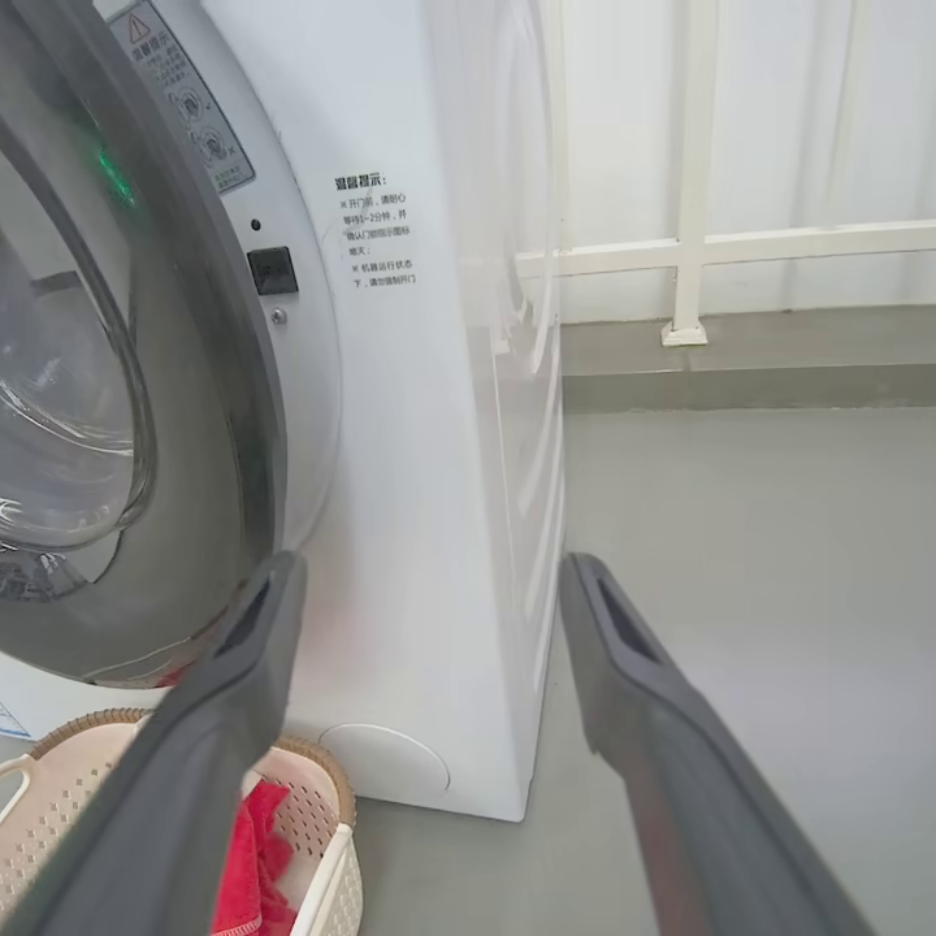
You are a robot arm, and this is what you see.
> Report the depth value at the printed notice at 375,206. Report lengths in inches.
I'd say 11.1 in.
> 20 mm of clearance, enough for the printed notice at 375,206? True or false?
False.
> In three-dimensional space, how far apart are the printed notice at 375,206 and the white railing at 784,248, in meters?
About 1.101 m.
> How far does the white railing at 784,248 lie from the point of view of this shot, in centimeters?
Depth: 108.9 cm.
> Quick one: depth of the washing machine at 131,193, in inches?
Close to 9.9 in.
